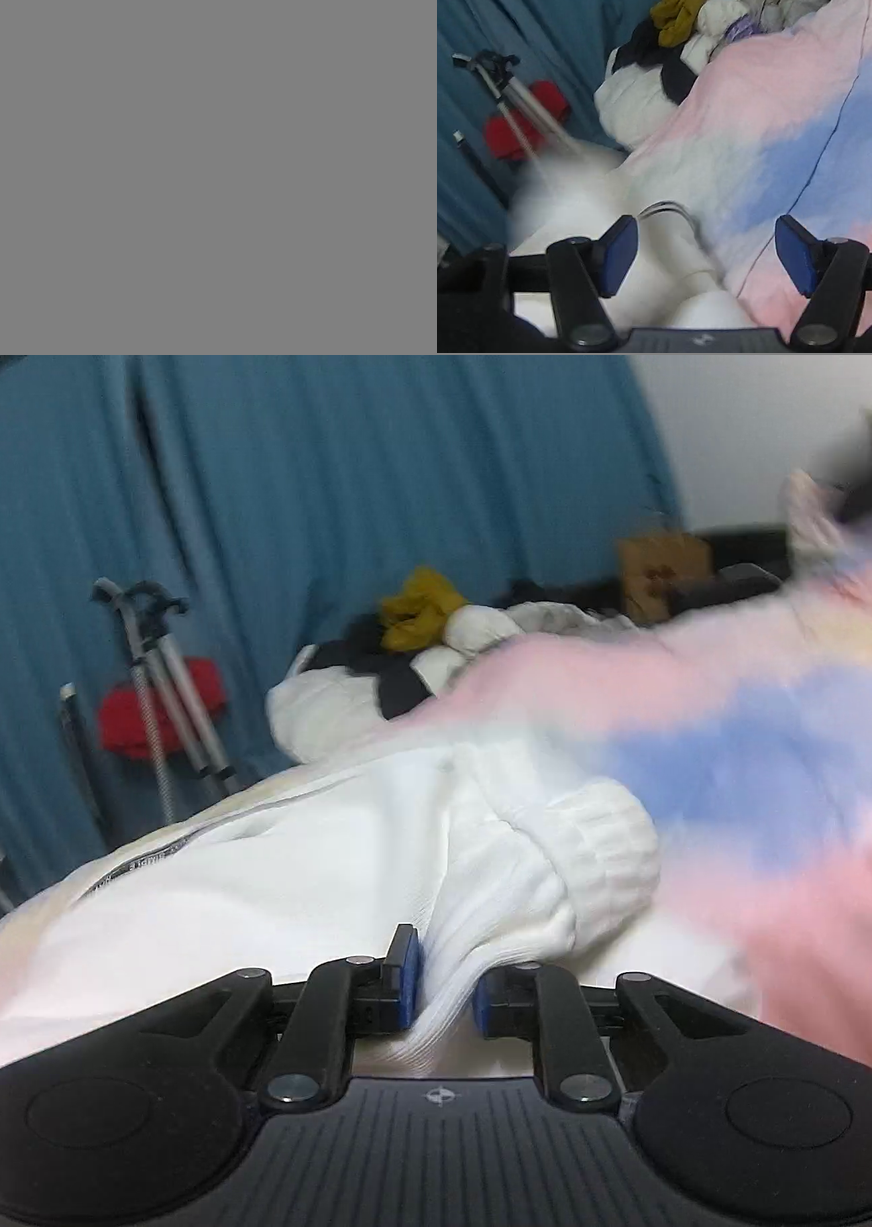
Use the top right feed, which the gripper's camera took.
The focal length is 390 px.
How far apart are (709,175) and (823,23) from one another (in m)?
0.299

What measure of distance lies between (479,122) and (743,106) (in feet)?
4.642

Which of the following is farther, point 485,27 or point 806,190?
point 485,27

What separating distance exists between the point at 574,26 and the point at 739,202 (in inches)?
49.17

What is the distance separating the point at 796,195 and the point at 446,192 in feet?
5.819

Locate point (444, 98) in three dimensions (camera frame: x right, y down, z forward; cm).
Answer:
(-94.8, -31.5, 152.8)

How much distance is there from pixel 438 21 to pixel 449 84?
0.281m

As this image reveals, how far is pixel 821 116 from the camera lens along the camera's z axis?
1.349 ft

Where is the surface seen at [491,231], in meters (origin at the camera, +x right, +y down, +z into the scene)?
(-0.822, 0.287, 1.818)

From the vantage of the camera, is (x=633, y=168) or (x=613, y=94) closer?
(x=633, y=168)

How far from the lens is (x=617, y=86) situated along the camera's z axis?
1.281m

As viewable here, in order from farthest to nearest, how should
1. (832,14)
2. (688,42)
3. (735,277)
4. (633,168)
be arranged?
(688,42), (633,168), (832,14), (735,277)

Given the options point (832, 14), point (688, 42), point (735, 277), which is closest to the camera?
point (735, 277)

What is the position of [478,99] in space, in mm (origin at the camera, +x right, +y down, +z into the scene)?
(-776, -313, 1546)

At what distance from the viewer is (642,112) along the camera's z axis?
110.2 cm

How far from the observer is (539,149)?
1.490m

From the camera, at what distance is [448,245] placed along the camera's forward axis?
1801mm

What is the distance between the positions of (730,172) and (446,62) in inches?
59.05

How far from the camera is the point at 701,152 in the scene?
20.40 inches

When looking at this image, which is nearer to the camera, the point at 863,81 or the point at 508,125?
the point at 863,81

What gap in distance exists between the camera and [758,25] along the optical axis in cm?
94.5

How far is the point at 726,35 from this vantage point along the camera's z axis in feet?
3.268

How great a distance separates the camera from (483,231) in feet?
5.960
